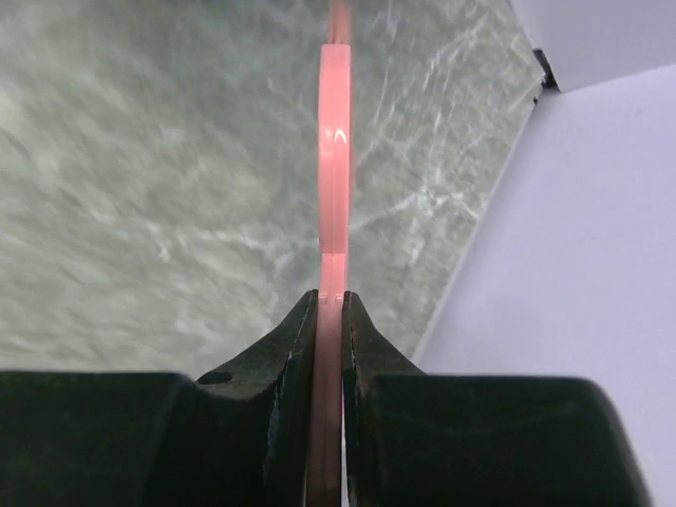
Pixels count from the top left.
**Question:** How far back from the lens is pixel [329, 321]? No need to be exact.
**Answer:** About 5 inches

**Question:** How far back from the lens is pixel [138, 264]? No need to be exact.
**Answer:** About 11 inches

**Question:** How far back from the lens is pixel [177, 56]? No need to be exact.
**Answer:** About 11 inches

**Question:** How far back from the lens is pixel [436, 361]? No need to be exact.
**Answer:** About 17 inches

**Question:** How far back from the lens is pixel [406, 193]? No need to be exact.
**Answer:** About 16 inches

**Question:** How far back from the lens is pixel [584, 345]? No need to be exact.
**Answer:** About 14 inches

